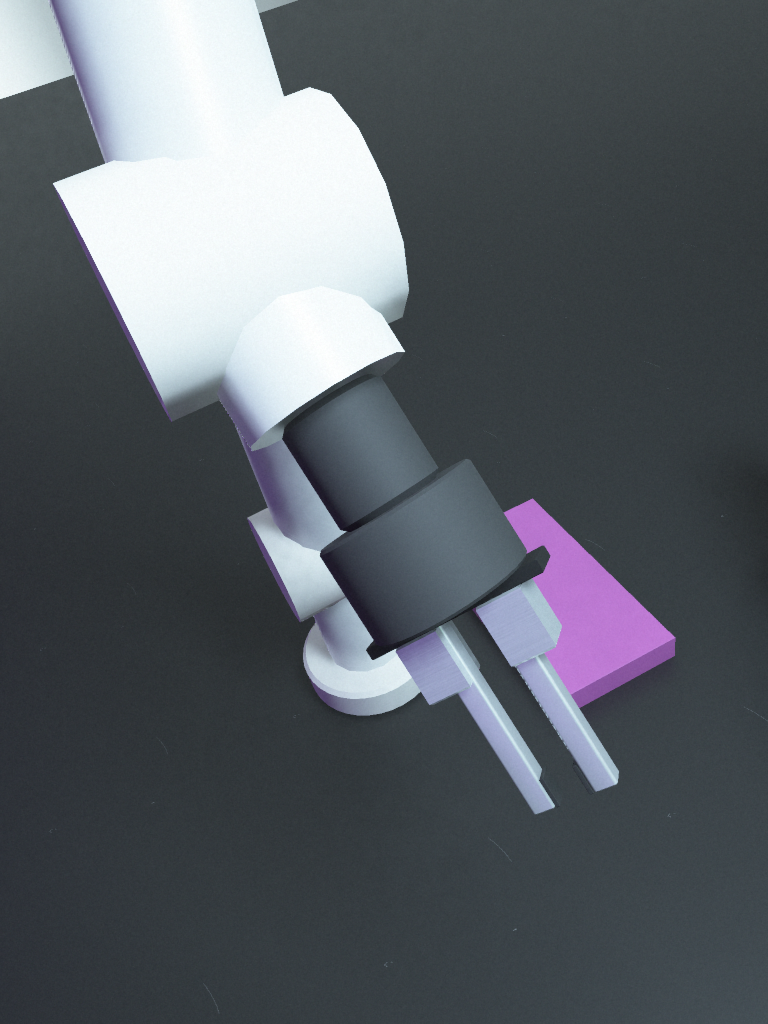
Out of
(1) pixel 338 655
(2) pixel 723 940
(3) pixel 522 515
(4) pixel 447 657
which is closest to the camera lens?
(4) pixel 447 657

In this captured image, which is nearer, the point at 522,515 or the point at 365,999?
the point at 365,999

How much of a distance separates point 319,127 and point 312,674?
551 mm

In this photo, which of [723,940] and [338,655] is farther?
[338,655]

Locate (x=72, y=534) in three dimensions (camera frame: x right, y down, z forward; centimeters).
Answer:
(-41.9, 3.0, 106.8)

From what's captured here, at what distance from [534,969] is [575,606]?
313mm

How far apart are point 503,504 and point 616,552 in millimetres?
149

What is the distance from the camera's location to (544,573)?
0.79 m

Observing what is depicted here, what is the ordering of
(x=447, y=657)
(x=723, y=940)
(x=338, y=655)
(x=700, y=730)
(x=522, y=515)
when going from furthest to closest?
(x=522, y=515)
(x=338, y=655)
(x=700, y=730)
(x=723, y=940)
(x=447, y=657)

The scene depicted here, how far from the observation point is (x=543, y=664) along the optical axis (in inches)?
12.88

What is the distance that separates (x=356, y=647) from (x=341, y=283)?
46.7cm

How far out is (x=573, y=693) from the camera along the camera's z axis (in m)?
0.69

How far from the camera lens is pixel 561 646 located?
28.54 inches

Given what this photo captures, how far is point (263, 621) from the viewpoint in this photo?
87.0 centimetres

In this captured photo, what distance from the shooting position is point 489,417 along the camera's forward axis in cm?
105.5

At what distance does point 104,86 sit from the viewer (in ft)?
0.95

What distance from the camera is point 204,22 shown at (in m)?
0.28

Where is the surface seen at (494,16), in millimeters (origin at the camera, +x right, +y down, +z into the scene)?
(388, -1740, 2792)

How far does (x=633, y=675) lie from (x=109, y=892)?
0.49m

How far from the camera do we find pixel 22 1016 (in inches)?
24.22

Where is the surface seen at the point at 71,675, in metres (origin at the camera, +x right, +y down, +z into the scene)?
(-0.344, 0.180, 0.874)

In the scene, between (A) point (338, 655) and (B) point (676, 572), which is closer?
(A) point (338, 655)

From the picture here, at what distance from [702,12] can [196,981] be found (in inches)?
103.71
